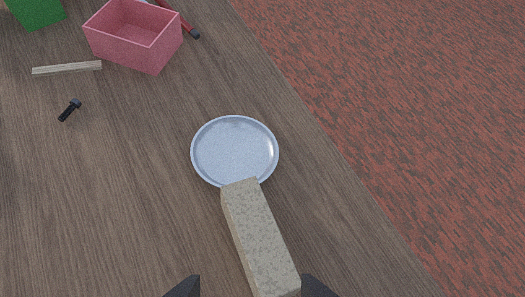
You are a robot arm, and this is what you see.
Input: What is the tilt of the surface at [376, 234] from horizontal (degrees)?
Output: 0
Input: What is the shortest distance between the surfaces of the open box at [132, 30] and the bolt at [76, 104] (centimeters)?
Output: 6
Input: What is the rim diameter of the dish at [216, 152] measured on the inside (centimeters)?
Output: 7
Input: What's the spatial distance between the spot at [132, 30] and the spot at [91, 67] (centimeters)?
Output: 7
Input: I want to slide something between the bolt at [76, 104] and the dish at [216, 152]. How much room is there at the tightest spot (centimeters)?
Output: 12
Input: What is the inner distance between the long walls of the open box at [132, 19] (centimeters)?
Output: 6
